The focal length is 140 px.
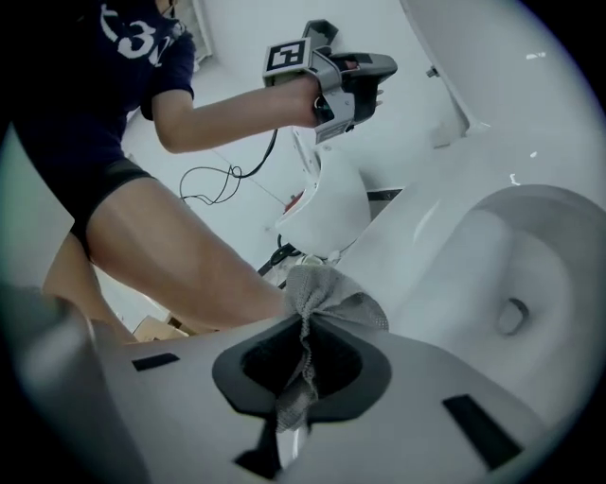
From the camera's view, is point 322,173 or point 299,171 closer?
point 322,173

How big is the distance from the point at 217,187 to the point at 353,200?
4.674ft

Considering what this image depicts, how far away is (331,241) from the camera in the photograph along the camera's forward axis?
89.6 centimetres

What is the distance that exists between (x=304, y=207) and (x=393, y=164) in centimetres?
62.4

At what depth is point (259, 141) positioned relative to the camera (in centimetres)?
130.0

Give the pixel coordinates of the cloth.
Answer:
[326,293]

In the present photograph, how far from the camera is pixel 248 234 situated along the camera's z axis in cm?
157.1

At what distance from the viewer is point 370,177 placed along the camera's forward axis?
1.008 m

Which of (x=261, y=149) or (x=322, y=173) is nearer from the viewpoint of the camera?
(x=322, y=173)

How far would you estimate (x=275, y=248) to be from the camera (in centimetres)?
165.9

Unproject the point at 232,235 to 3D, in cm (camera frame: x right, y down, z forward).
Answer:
(-84.1, -8.3, 154.2)

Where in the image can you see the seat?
(427, 247)

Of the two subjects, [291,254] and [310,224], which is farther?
[291,254]

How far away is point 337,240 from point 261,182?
41.54 inches

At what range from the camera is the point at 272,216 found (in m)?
1.550

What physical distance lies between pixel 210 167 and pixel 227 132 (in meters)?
1.643

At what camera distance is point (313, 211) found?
803 mm

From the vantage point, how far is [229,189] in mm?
1401

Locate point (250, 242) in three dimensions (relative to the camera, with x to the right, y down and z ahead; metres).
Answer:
(-0.639, -0.006, 1.598)
